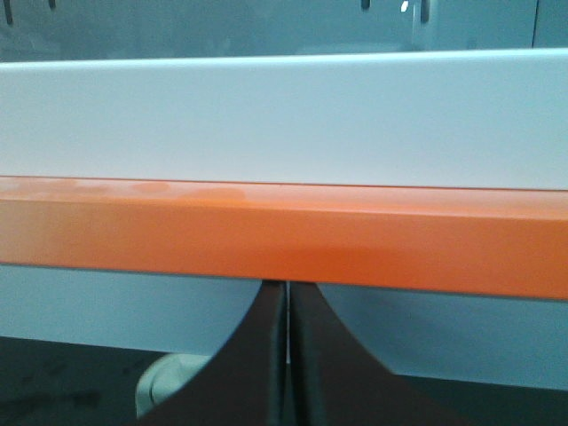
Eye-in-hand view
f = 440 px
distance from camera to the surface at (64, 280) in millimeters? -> 198
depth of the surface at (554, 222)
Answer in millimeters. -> 108
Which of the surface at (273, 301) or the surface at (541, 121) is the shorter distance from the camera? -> surface at (273, 301)
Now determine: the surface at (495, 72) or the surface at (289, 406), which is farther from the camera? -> surface at (495, 72)
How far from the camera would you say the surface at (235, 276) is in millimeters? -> 123
